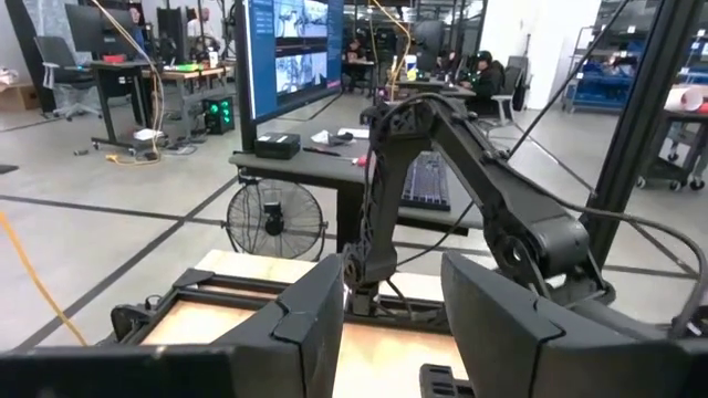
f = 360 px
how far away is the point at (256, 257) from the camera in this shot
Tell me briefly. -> It's roughly 84 centimeters from the lens.
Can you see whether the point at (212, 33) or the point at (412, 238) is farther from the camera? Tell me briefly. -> Probably the point at (212, 33).
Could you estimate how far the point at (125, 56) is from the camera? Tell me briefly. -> The depth is 367 centimeters.
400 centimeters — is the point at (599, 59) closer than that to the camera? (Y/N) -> N
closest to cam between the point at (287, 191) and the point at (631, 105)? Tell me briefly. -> I'd say the point at (631, 105).
